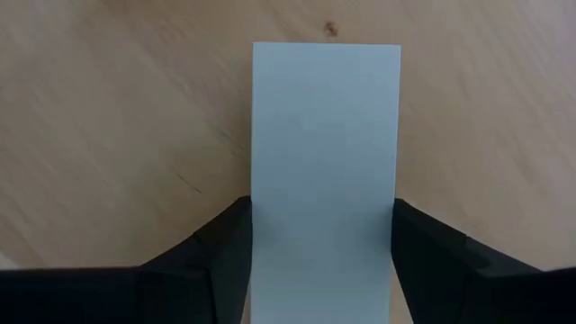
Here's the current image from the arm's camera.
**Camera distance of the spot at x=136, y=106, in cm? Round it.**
about 11 centimeters

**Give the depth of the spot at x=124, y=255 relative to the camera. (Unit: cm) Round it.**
about 11 centimeters

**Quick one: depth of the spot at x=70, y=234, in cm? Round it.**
about 11 centimeters

